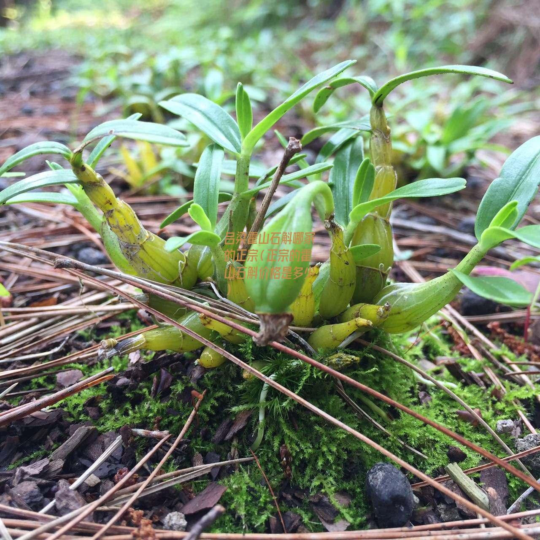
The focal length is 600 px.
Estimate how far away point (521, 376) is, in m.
0.165
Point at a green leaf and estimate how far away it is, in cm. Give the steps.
Pixel: (435, 71)
Endpoints: (371, 98), (511, 79)
Size in the image = √((511 - 371)² + (98 - 79)²) = 141 px
Actual size ≈ 3.2 cm
Distance from the camera = focal length × actual size / size in the image = 600 × 3.2 / 141 = 13.6 cm
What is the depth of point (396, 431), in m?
0.139
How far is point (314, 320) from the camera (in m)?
0.146
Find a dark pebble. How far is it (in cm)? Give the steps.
Pixel: (389, 495)
Endpoints: (379, 463), (399, 526)
Size in the image = √((399 - 379)² + (526 - 463)²) = 66 px
Actual size ≈ 1.4 cm
Distance from the camera = focal length × actual size / size in the image = 600 × 1.4 / 66 = 12.7 cm
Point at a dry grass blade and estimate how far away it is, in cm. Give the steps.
Pixel: (447, 391)
Endpoints: (358, 338), (531, 476)
Size in the image = √((531 - 358)² + (476 - 338)²) = 221 px
Actual size ≈ 5.3 cm
Distance from the camera = focal length × actual size / size in the image = 600 × 5.3 / 221 = 14.4 cm
